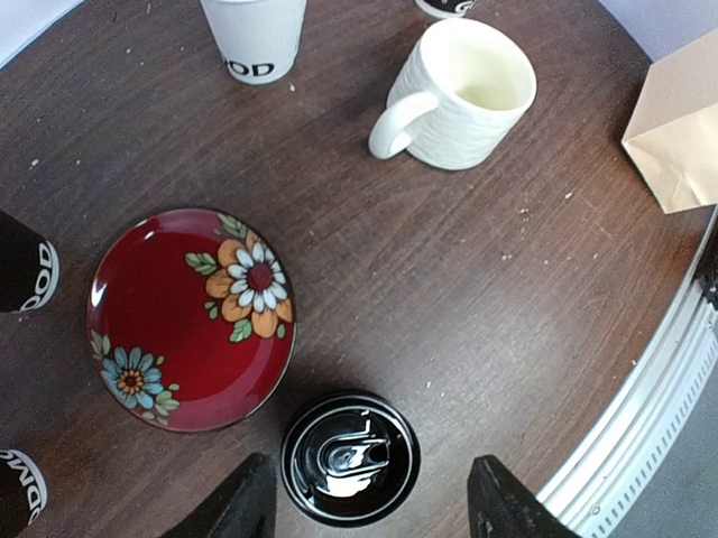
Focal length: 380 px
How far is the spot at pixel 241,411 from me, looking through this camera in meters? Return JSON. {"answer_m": 0.233}
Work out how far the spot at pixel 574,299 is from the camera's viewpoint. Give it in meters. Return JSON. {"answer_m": 0.310}
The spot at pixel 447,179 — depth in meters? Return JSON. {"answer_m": 0.302}
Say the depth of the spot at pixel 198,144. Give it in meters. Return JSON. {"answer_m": 0.270}
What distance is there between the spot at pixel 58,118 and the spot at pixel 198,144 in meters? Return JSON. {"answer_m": 0.160}
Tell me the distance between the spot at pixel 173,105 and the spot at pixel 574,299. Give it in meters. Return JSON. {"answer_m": 0.395}
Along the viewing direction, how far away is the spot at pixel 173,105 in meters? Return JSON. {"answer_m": 0.271}
